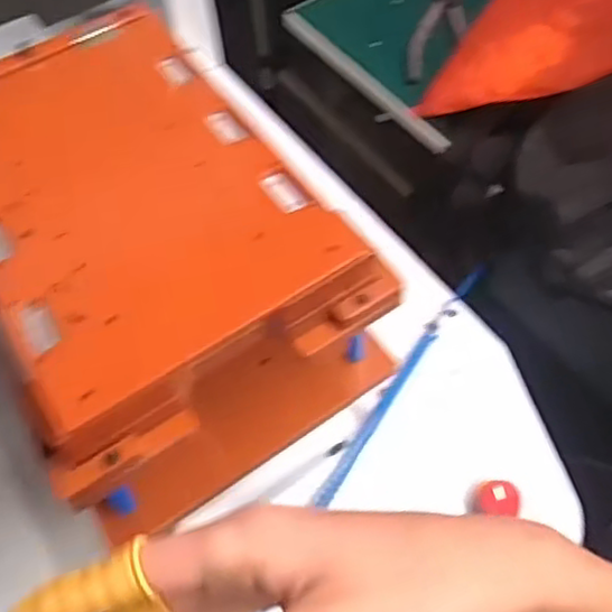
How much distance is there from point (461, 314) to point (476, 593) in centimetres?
29.7

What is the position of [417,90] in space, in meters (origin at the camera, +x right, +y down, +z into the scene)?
(0.098, -0.190, 0.642)

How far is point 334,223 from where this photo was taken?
37.8 centimetres

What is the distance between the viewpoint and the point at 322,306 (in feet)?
1.250

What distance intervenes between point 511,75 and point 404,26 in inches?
5.63

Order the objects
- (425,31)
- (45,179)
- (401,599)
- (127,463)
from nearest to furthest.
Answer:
(401,599), (127,463), (45,179), (425,31)

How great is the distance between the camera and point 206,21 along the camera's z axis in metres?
0.646

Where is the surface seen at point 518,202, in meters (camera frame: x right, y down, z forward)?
(0.155, -0.076, 0.542)

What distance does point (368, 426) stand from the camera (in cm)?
49.2

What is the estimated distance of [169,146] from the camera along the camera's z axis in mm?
409

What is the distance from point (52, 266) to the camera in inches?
14.49

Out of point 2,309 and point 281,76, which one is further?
point 281,76

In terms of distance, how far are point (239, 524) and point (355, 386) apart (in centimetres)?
21.4

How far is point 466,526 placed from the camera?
27.6cm

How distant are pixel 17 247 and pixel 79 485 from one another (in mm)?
120

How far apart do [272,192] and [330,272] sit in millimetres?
59

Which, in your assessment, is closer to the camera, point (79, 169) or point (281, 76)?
point (79, 169)

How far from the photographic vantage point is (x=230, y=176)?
39.6cm

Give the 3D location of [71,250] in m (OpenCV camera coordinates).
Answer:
(-0.115, -0.028, 0.373)

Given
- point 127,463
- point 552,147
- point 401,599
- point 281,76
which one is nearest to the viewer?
point 401,599

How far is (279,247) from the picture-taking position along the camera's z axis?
0.370 metres

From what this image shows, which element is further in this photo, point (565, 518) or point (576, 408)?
point (576, 408)

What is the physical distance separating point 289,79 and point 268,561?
53.31 inches
